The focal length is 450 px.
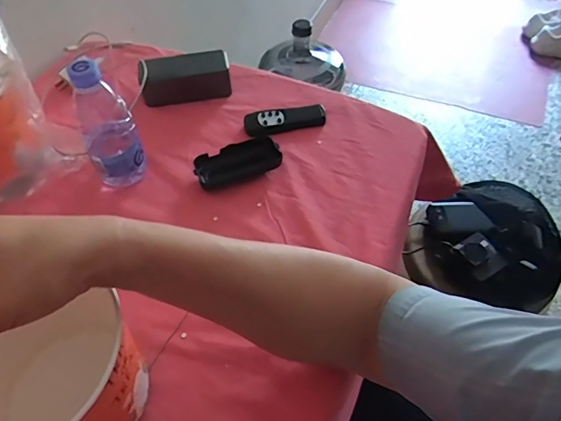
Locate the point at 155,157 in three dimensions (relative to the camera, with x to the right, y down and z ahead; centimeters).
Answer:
(-16.8, -7.1, 61.0)

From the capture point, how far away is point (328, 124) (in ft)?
2.124

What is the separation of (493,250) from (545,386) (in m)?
0.557

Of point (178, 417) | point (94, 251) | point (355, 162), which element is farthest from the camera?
point (355, 162)

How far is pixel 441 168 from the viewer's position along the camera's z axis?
0.731 m

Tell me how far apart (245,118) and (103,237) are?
392 millimetres

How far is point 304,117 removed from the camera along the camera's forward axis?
63.8 centimetres

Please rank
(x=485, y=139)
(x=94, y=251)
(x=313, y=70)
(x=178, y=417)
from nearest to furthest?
(x=94, y=251)
(x=178, y=417)
(x=313, y=70)
(x=485, y=139)

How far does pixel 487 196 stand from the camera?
874 millimetres

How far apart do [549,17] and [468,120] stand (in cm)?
64.6

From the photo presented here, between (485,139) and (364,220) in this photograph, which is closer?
(364,220)

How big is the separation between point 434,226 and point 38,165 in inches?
25.99

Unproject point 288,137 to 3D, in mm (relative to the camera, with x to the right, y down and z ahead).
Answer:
(10, -99, 624)

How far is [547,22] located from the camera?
1.853m

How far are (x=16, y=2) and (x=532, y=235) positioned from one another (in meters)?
0.955

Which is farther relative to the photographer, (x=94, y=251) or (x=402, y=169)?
(x=402, y=169)

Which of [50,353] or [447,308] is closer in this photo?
[447,308]

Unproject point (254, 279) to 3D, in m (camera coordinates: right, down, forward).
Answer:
(-0.020, 0.052, 0.340)

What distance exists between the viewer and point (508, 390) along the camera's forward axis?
0.905 feet

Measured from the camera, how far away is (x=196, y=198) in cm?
56.3

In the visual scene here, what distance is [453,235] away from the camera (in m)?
0.831

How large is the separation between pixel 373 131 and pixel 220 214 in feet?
0.814

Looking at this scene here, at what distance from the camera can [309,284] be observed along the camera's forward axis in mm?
360
